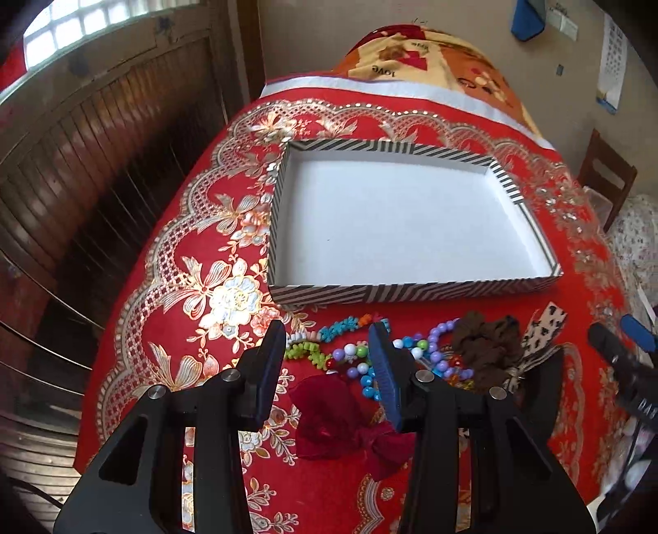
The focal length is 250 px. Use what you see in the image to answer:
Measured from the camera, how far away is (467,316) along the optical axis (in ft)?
0.645

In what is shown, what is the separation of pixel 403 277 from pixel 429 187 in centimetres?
15.6

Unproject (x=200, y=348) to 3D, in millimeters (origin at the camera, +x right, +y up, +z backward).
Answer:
(-115, -73, -205)

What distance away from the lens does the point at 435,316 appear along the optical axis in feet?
0.729

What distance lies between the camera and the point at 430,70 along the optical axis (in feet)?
1.346

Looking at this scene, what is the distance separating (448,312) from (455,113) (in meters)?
0.415

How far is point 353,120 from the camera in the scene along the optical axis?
0.390 metres

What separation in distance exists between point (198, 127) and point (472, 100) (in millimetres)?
636

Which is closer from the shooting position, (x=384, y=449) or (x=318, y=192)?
(x=384, y=449)

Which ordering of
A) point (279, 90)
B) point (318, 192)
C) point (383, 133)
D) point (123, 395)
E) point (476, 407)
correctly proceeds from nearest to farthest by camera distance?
point (476, 407) → point (123, 395) → point (318, 192) → point (383, 133) → point (279, 90)

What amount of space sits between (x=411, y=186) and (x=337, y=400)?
0.281 metres

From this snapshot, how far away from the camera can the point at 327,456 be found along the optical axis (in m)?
0.156

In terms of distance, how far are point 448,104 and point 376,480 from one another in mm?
593

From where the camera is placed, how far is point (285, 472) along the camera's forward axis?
151 millimetres

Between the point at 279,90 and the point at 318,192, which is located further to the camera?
the point at 279,90

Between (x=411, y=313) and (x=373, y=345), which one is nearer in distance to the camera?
(x=373, y=345)

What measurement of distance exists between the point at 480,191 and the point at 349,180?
205mm

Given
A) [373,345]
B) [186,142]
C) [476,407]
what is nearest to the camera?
[476,407]

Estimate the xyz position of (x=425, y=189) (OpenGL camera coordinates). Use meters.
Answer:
(0.134, 0.108, -0.314)

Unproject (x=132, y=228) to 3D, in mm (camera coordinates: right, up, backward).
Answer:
(-351, 75, -359)

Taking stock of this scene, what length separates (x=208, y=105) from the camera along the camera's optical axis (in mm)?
505

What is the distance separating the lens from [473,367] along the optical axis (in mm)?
172

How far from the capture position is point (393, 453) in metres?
0.146
